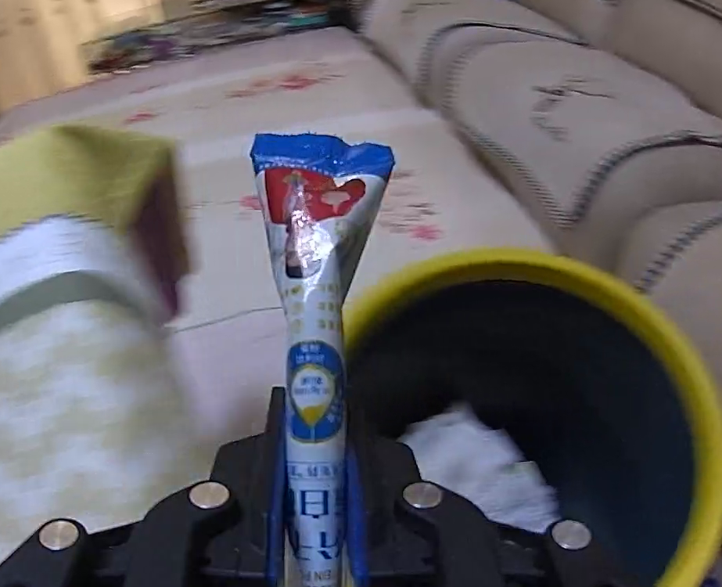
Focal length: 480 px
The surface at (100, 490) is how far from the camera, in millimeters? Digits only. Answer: 142
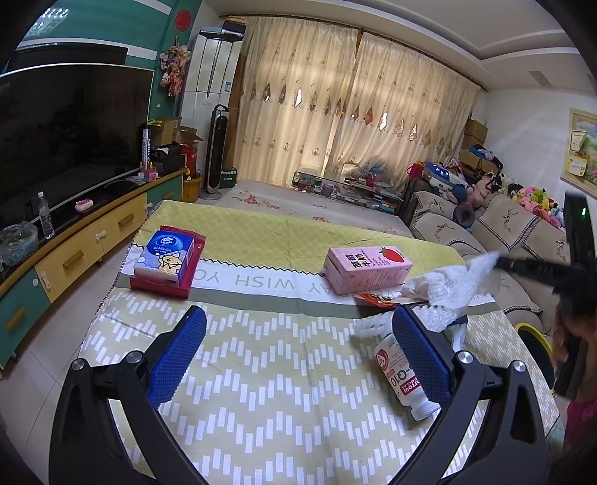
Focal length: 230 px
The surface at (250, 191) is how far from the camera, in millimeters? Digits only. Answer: 2130
